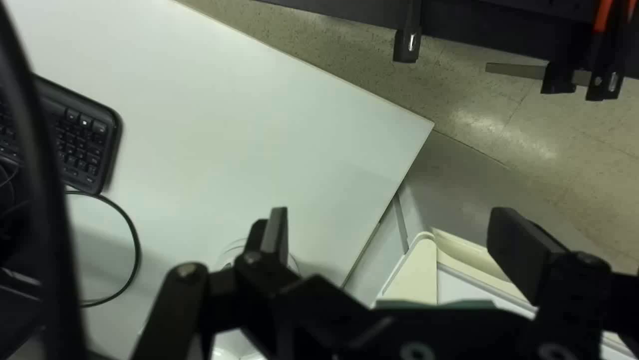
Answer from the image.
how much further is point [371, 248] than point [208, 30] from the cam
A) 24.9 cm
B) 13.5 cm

B

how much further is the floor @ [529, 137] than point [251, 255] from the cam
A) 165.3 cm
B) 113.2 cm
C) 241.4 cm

B

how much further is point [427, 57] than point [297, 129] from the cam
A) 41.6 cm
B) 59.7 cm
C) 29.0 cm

B

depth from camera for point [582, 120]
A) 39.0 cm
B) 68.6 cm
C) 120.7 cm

C

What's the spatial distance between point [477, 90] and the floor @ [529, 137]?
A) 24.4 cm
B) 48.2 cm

A

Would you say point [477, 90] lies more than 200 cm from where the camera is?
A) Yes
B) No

B

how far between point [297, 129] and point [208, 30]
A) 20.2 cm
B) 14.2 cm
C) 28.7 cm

A

